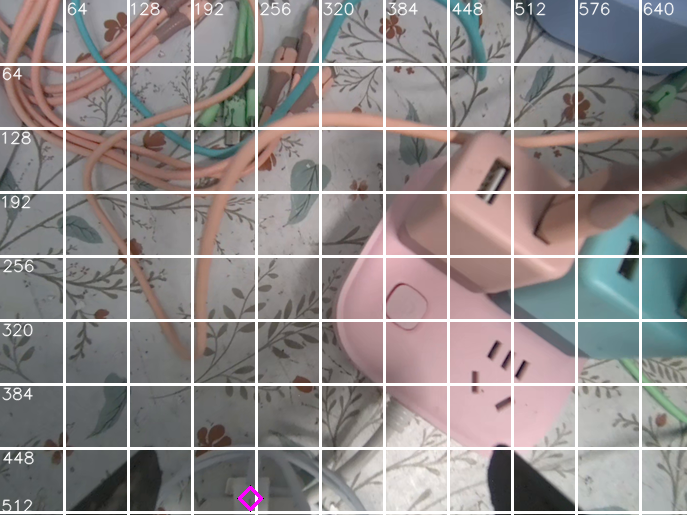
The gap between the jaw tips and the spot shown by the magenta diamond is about 2.0 inches.
